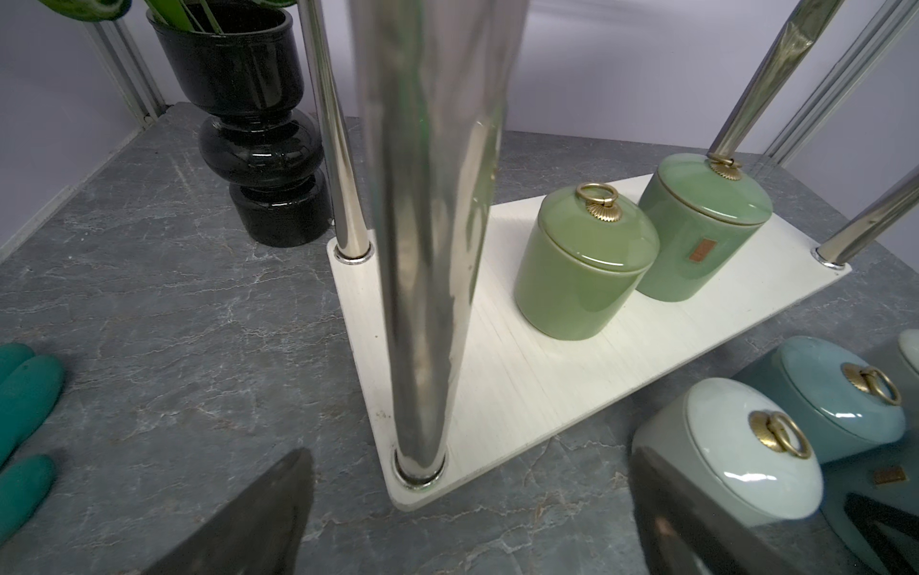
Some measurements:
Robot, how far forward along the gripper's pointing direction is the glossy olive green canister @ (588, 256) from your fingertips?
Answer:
4.1 inches from the fingertips.
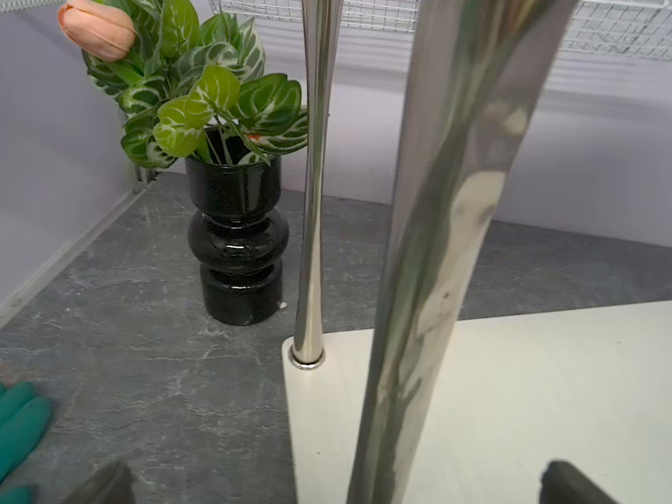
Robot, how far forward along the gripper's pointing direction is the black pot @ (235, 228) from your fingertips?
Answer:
11.9 inches from the fingertips.
